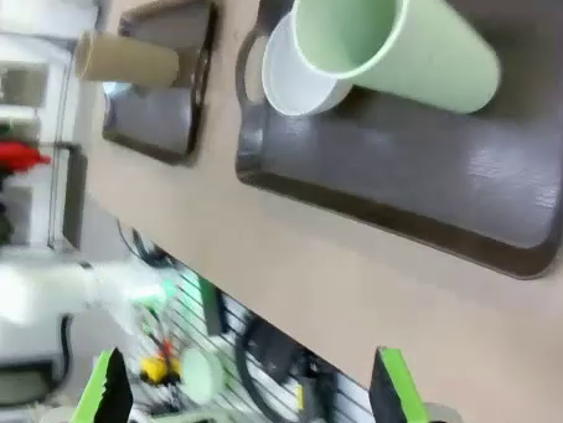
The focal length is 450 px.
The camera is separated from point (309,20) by 27.1 centimetres.
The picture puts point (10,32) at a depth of 337.0 centimetres.
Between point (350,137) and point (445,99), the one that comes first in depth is point (445,99).
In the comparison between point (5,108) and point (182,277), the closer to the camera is point (182,277).
